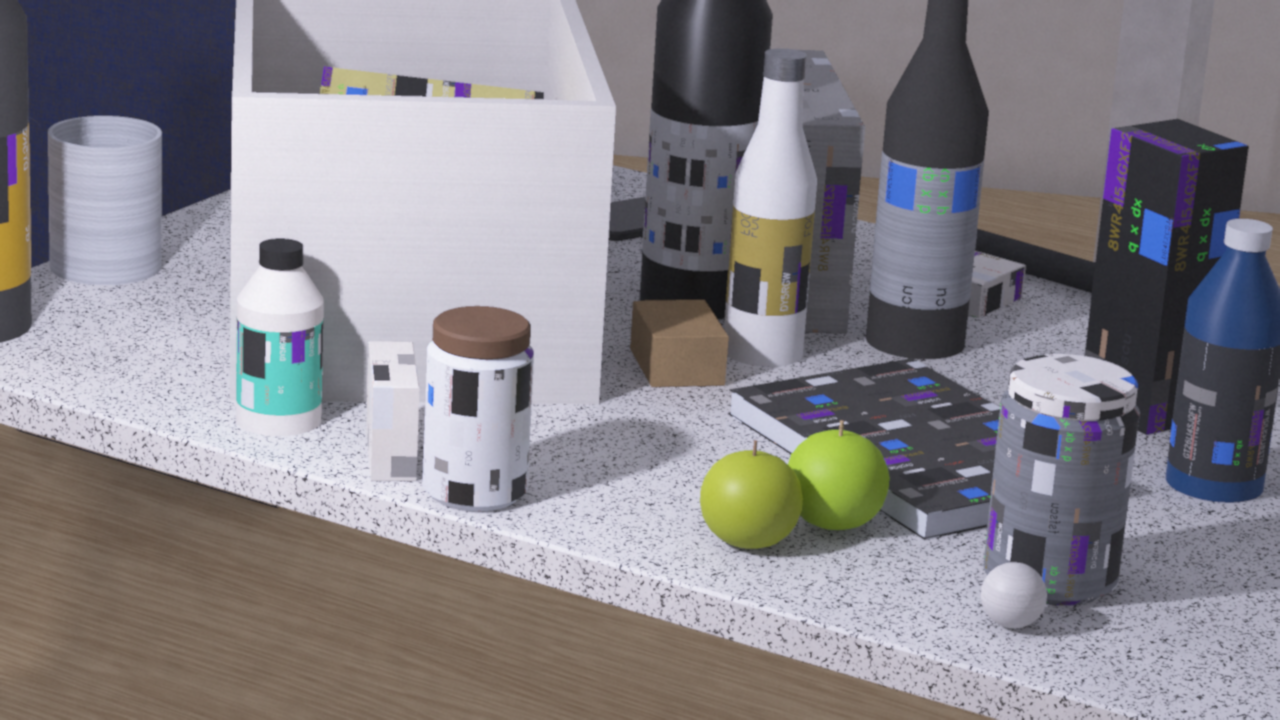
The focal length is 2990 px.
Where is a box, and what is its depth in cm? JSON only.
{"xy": [678, 343], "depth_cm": 215.0}
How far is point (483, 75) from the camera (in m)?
2.407
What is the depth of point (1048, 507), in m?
1.825
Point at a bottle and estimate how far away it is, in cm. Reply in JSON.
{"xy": [1228, 374], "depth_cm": 198.9}
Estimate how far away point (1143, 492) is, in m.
2.030
